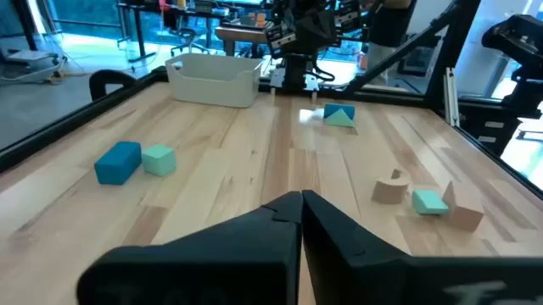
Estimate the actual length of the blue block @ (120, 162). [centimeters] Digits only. 7
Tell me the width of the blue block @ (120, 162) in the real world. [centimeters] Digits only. 4
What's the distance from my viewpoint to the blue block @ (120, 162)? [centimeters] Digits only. 33
